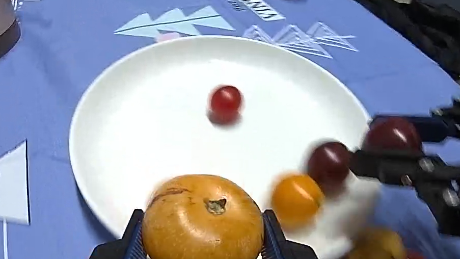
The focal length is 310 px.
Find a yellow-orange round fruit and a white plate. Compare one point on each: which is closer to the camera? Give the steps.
Yellow-orange round fruit: at (203, 244), depth ≈ 9.4 cm
White plate: at (128, 149), depth ≈ 25.4 cm
Compare the depths: 9.4 < 25.4
Closer to the camera: yellow-orange round fruit
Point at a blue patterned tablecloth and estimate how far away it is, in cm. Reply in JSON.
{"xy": [50, 76], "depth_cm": 33.4}
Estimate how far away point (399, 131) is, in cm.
15.2
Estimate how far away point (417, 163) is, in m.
0.130
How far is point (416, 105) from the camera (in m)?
0.333
